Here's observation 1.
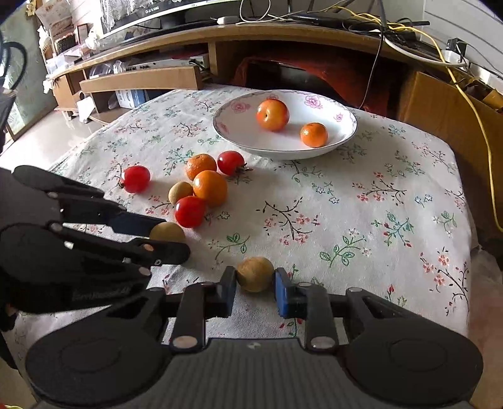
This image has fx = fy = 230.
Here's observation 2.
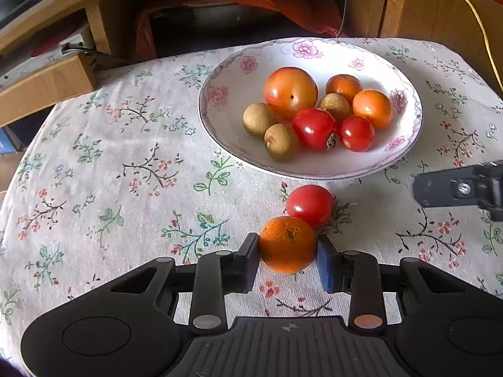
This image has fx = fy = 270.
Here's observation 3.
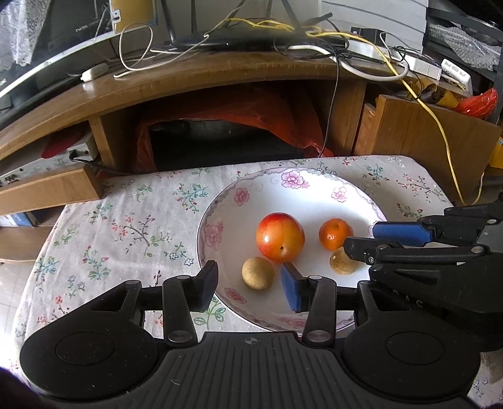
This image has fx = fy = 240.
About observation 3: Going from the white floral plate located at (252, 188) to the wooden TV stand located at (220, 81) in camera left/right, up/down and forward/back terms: 38 mm left, 134 mm up and 5 mm back.
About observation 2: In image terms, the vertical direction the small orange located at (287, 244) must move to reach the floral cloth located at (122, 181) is up.
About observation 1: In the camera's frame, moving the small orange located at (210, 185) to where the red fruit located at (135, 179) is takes 92 mm left, 13 mm up and 26 mm forward.
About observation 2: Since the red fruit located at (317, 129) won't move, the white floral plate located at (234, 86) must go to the right in the image to meet it.
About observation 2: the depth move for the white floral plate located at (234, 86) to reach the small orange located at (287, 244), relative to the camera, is closer
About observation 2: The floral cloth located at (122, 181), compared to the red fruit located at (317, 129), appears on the left side in the image.
